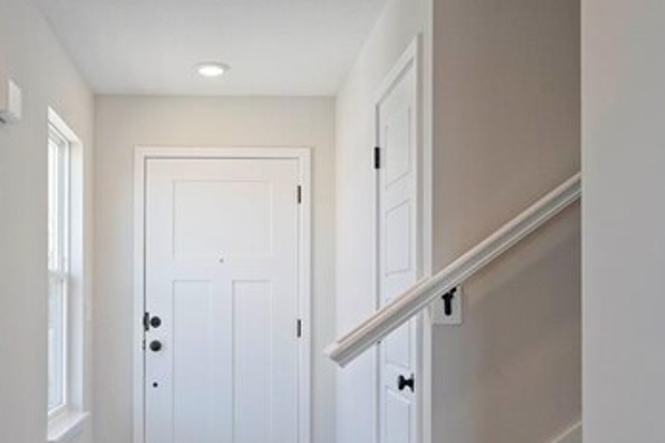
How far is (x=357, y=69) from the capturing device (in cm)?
351

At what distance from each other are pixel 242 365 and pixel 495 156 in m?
2.20

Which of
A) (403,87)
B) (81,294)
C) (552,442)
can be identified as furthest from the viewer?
(81,294)

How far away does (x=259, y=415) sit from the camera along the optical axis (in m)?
3.92

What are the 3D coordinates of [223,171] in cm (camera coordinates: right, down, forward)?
(-63, -28, 403)

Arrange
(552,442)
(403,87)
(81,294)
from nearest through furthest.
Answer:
(552,442) < (403,87) < (81,294)

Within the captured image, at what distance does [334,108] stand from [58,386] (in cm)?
219

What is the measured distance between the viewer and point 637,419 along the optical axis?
1.09 metres

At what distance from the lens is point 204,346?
3.91m

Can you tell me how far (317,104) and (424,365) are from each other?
7.57 ft

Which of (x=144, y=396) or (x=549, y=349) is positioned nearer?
(x=549, y=349)

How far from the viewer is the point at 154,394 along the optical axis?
12.6 feet

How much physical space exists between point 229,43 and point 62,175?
1.12 metres

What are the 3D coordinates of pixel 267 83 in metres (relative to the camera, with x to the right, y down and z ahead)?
(-0.36, -0.74, 3.86)

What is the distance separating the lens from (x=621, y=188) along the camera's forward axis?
118cm

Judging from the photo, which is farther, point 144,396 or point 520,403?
point 144,396

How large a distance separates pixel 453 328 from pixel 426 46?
0.89 meters

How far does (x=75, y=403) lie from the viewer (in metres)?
3.48

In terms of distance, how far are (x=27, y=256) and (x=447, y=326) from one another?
5.16ft

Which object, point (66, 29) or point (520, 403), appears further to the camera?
point (66, 29)

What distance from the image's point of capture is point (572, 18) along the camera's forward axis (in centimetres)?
237

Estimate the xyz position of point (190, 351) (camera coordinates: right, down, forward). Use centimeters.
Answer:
(-81, 75, 389)

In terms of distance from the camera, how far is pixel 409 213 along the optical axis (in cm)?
249
